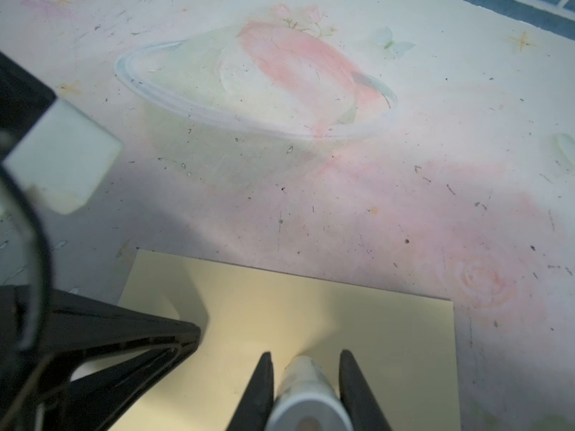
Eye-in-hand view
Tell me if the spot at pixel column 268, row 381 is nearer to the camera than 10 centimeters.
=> yes
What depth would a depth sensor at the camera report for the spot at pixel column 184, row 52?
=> Approximately 26.3 centimeters.
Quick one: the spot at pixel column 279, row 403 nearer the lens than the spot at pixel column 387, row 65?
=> yes
